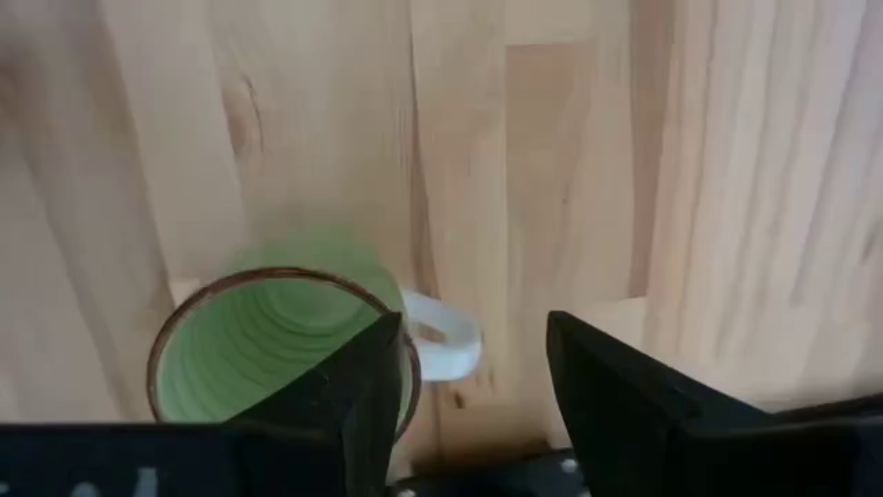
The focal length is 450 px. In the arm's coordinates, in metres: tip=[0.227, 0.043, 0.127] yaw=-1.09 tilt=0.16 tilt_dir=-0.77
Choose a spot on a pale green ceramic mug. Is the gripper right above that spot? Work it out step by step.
Pale green ceramic mug: at (308, 289)
Going straight down, the gripper lands at: (419, 206)
Offset right in the image ≈ -0.061 m
Offset up in the image ≈ -0.044 m
Image right, in the arm's axes = (cos(yaw), sin(yaw)) = (cos(-1.09), sin(-1.09)) = (0.462, -0.887)
Image up, in the arm's axes = (-sin(yaw), cos(yaw)) = (0.887, 0.462)
Move = offset right * image right + offset up * image up = -0.061 * (0.462, -0.887) + (-0.044) * (0.887, 0.462) = (-0.067, 0.034) m
Goal = tip + move = (0.227, 0.043) + (-0.067, 0.034) = (0.160, 0.077) m
Distance to move = sqrt((-0.067)^2 + 0.034^2) = 0.075 m
Lined up (within 0.02 m)? 0.075 >= 0.02, so no
